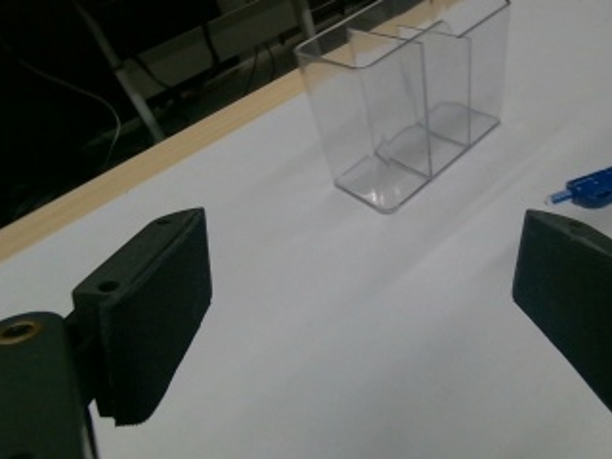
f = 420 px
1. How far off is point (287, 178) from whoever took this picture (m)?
0.327 metres.
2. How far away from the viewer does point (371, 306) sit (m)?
0.226 metres.
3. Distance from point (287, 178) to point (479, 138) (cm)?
14.7 centimetres.
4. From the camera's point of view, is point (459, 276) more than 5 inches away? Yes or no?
Yes.
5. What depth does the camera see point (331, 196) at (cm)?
30.0 centimetres.
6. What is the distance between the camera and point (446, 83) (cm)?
24.1 centimetres.
